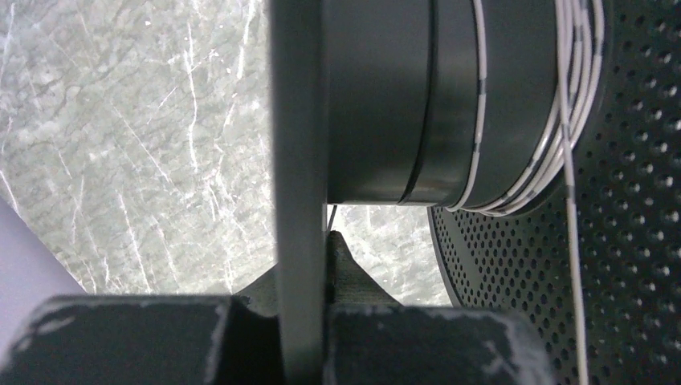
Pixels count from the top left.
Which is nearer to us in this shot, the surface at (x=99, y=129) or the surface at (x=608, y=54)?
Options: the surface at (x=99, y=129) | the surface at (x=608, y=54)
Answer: the surface at (x=608, y=54)
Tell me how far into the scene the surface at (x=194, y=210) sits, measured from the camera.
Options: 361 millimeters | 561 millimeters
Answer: 361 millimeters
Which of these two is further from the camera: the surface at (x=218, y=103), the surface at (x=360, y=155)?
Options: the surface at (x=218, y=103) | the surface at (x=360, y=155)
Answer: the surface at (x=218, y=103)
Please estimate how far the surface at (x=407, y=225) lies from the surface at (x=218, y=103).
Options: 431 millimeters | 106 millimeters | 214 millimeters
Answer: 214 millimeters
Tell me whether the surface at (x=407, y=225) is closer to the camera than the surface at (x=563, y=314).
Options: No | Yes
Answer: No
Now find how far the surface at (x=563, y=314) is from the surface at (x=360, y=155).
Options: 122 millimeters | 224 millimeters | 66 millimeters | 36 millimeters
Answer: 66 millimeters
